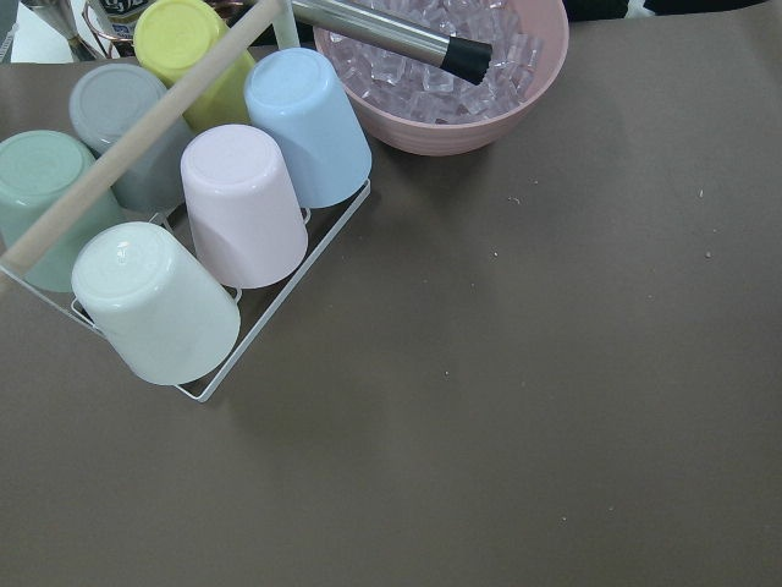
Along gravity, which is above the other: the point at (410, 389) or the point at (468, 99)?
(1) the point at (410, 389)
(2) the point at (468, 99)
2

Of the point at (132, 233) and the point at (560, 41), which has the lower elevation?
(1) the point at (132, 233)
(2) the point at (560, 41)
2

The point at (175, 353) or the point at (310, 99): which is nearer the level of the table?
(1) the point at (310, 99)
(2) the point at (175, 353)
2

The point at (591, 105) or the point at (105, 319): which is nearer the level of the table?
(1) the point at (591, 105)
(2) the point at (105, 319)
1

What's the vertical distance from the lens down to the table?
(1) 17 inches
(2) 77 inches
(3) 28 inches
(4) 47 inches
1

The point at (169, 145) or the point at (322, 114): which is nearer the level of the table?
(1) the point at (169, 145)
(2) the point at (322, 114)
1

